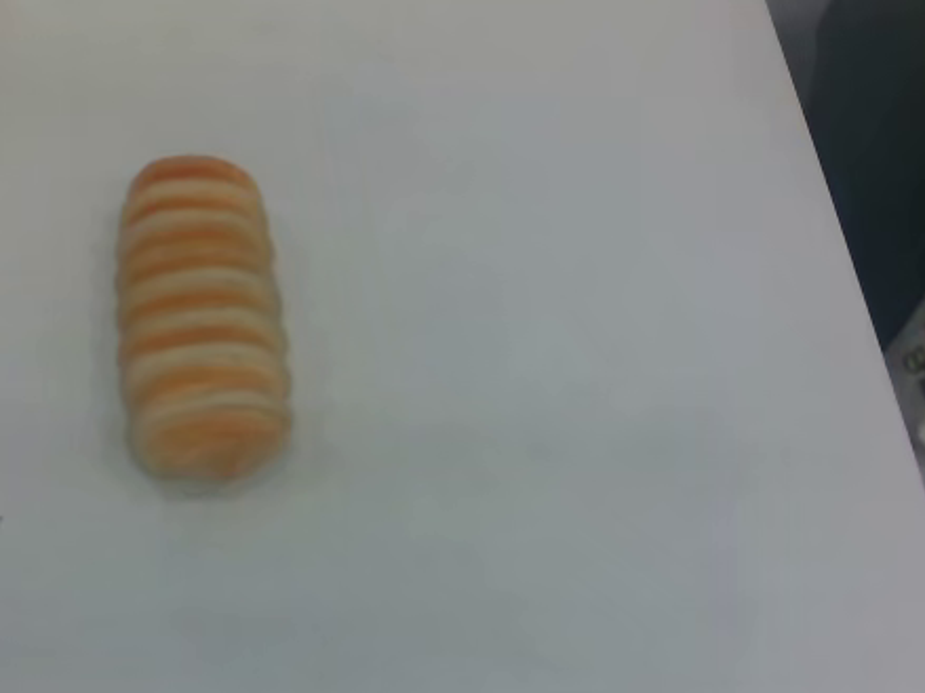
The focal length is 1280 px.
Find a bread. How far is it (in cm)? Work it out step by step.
Position in the image: (199, 308)
Opposite edges: (119, 327), (278, 310)
Apparent span = sqrt((278 - 119)**2 + (327 - 310)**2) = 160 px
Actual span ~ 6.1 cm
Depth = focal length * actual span / apparent span = 1280 * 6.1 / 160 = 48.8 cm
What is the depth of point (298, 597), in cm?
46.6
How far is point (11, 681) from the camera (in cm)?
44.2
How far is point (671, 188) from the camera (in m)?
0.58
